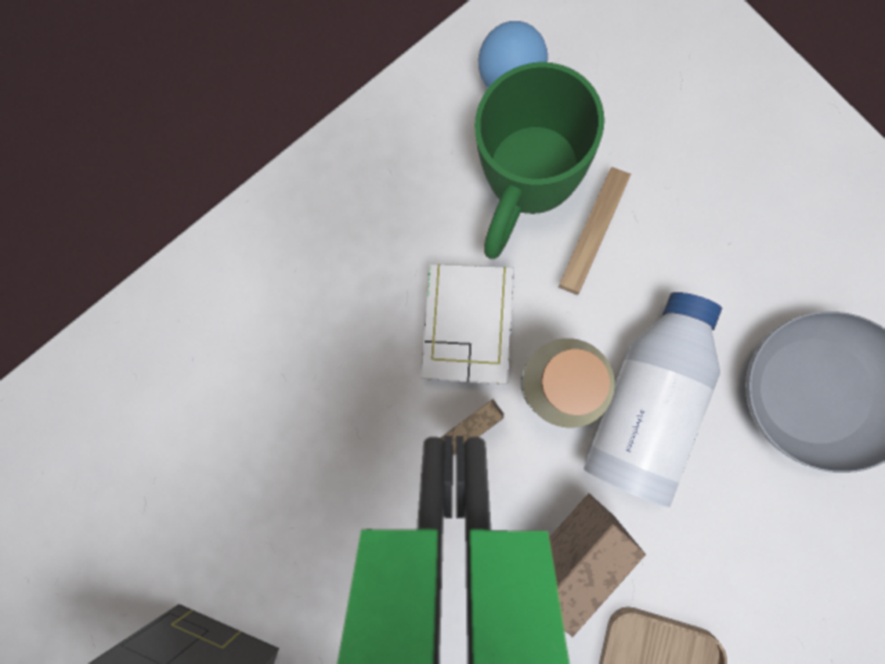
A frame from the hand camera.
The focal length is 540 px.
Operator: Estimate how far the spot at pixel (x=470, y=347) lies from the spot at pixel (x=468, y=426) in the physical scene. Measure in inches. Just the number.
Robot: 2.4
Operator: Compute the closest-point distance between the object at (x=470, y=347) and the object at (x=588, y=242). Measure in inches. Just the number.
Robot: 1.2
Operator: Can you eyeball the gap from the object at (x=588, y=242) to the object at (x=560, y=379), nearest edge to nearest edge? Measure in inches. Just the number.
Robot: 1.4
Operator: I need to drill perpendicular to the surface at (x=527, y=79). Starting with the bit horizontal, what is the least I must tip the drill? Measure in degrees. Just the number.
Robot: 1
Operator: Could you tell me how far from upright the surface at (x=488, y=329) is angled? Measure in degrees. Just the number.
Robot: 90
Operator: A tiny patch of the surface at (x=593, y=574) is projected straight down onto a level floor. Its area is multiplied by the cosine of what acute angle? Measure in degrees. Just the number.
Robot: 0
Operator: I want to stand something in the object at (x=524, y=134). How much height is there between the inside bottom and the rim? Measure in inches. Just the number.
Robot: 2.5
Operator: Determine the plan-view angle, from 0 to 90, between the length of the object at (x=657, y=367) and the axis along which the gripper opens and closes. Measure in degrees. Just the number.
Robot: 68
